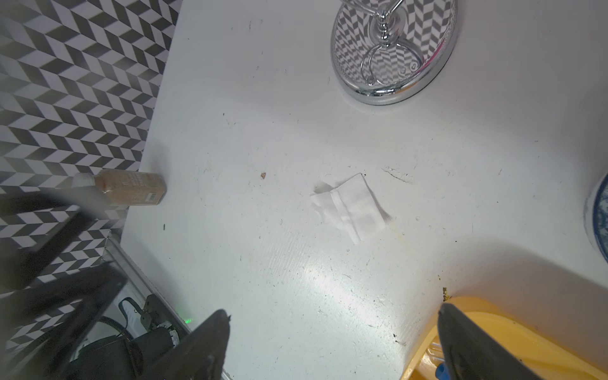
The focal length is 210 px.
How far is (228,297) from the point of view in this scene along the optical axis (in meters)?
0.363

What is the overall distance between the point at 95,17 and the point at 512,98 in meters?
0.647

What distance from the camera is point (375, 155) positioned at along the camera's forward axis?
266 millimetres

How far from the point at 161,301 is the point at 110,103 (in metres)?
0.404

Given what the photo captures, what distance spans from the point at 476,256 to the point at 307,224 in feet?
0.651

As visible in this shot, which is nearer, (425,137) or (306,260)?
(425,137)

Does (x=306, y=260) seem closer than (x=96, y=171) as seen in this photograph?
Yes

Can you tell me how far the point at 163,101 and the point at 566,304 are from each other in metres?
0.677

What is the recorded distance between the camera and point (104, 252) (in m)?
0.561

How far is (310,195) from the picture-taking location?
30.1cm

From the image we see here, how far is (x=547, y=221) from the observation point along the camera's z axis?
7.91 inches

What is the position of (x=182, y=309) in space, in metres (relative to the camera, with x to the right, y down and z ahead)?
(-0.269, 0.202, 0.414)

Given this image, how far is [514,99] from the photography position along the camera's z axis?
0.700ft

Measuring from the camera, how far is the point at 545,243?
20.1cm

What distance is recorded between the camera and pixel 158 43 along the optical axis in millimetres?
456

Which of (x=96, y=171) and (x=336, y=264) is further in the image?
(x=96, y=171)

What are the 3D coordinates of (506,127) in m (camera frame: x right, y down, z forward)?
(0.190, -0.068, 0.215)
